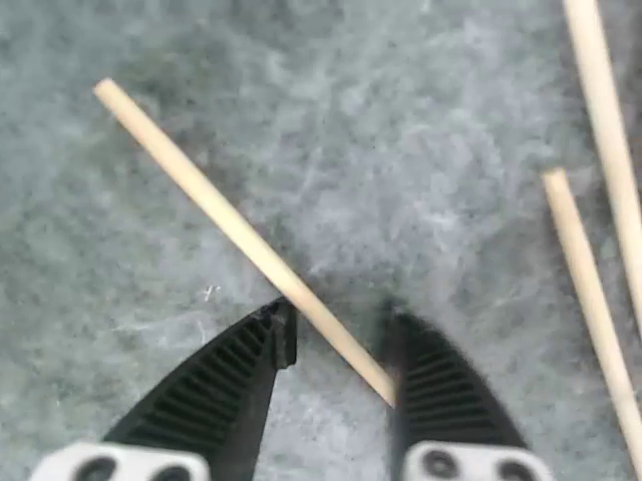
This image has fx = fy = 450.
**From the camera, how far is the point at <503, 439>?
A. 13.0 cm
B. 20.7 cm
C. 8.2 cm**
C

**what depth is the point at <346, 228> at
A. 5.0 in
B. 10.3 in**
A

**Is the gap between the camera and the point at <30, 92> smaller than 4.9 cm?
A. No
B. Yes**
A

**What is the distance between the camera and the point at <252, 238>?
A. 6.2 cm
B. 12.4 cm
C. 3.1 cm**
B

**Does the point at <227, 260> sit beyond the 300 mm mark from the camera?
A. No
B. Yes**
A

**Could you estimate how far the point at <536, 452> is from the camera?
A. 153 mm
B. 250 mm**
A

